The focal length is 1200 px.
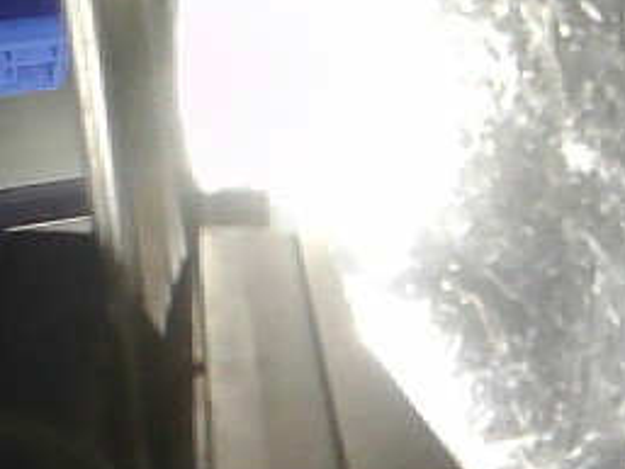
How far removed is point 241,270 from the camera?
0.352ft

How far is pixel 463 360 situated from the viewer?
0.157m

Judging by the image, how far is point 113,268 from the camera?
11.2cm

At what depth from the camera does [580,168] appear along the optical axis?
15.6cm

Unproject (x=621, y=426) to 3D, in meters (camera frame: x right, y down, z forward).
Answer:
(0.038, 0.023, 0.166)

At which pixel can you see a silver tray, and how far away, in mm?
[543,13], 151 mm

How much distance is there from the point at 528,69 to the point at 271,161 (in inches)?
1.37

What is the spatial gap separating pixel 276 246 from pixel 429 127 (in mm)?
44

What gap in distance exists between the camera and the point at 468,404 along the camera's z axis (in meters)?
0.159

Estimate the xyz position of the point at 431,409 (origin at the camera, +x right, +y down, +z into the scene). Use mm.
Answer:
(14, 21, 156)

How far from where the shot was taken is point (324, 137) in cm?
14.5

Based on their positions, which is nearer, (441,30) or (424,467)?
(424,467)

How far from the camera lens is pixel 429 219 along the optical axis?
15.2 cm

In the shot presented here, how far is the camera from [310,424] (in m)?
0.089

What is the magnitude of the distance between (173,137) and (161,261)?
16mm

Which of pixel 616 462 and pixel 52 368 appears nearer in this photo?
pixel 52 368

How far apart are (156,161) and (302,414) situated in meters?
0.043
